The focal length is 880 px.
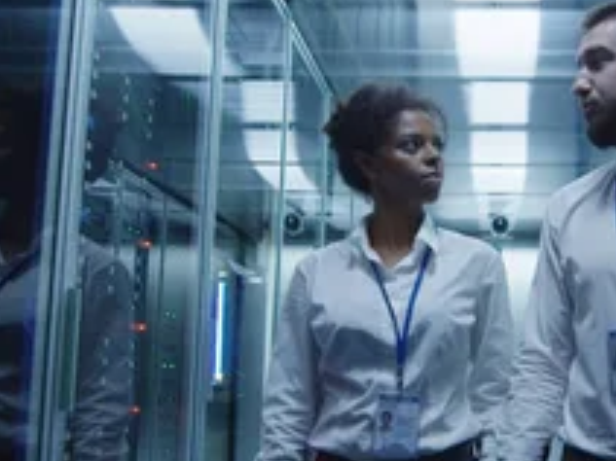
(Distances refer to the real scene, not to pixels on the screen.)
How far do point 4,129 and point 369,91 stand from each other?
796 mm

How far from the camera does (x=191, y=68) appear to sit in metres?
2.61

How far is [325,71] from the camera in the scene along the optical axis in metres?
4.47

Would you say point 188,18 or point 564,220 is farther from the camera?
point 188,18

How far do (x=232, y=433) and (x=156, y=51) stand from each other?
2120 millimetres

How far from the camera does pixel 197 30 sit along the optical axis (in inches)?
106

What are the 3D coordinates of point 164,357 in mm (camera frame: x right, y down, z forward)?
(-408, 383, 2752)

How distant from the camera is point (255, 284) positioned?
11.3 ft

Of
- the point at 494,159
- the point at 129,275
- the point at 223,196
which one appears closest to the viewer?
the point at 129,275

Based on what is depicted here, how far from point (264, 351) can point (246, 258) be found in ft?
1.29

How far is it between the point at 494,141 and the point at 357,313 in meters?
4.61

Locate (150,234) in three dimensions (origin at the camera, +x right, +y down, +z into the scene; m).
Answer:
(-0.42, 0.02, 2.58)

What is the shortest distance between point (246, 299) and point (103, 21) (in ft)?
5.56

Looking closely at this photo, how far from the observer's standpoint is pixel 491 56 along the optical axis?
4.64 metres

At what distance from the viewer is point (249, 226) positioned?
3.68 meters

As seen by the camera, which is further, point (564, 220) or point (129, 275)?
point (129, 275)

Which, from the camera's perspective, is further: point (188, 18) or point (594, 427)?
point (188, 18)

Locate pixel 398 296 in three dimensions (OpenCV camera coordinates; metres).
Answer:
(0.21, 0.15, 1.96)

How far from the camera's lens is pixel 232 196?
339cm

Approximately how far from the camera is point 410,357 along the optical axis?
1.88 m

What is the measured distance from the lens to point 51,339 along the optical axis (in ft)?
5.75

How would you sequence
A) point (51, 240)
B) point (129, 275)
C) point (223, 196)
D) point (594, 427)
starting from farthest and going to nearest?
point (223, 196)
point (129, 275)
point (51, 240)
point (594, 427)

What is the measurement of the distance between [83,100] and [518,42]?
3.02m
